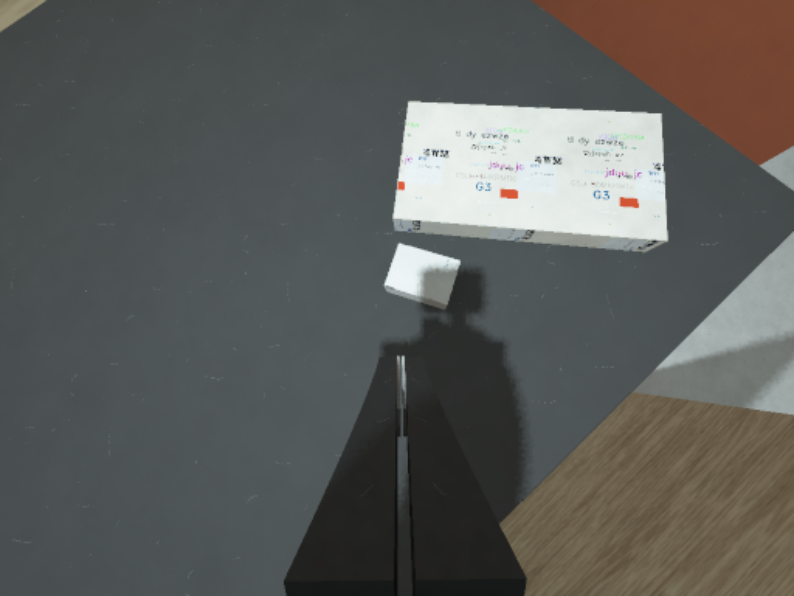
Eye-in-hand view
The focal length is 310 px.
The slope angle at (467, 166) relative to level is 0°.
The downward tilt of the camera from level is 78°.
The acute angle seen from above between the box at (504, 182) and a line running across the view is 7°.
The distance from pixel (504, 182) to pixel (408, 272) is 121mm.
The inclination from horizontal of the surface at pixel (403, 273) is 0°.
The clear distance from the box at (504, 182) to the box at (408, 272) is 22mm.
